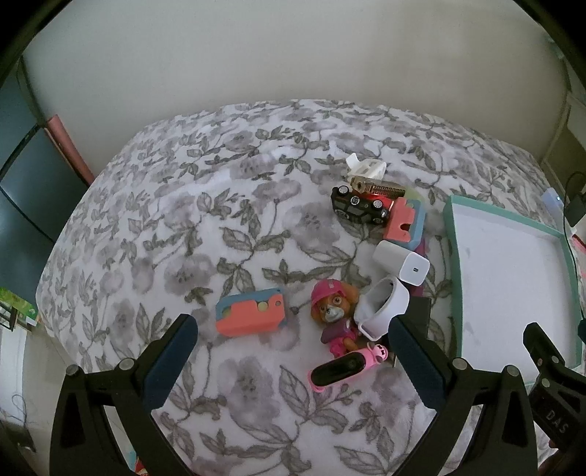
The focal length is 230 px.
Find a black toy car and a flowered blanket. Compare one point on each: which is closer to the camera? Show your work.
Black toy car: at (351, 205), depth ≈ 24.7 cm
Flowered blanket: at (212, 205), depth ≈ 31.2 cm
Depths: 24.7 < 31.2
Closer to the camera: black toy car
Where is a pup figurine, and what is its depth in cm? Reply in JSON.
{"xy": [334, 300], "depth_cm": 19.1}
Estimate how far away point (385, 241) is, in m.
0.211
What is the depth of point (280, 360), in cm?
19.8
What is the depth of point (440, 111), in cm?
39.6
